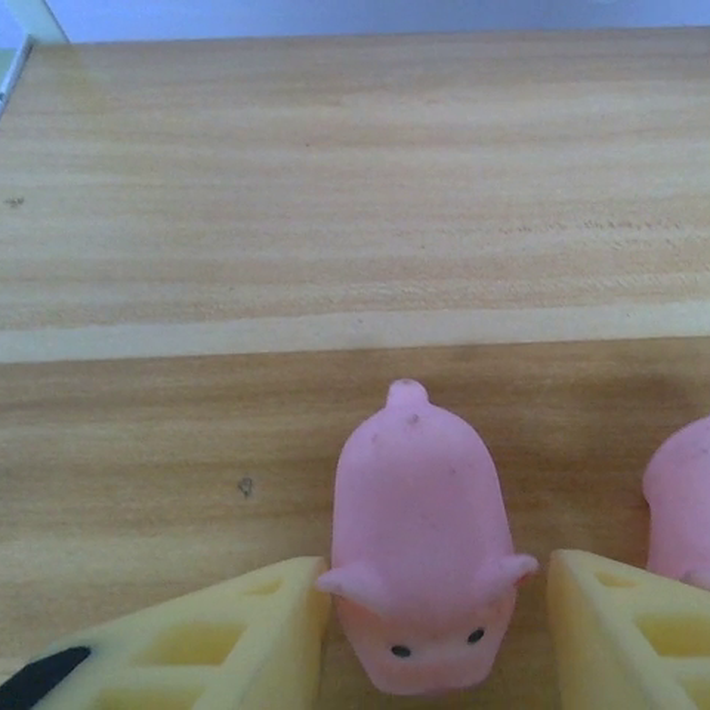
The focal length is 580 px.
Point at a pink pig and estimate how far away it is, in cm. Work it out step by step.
Location: (422, 518)
Opposite edges: (316, 585), (503, 503)
Size in the image = sqrt((503 - 316)^2 + (585 - 503)^2) = 204 px
True size: about 2.9 cm
Distance from the camera = focal length * true size / size in the image = 580 * 2.9 / 204 = 8.2 cm
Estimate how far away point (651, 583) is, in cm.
7.6
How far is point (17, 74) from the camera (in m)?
0.177
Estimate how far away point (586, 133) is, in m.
0.166
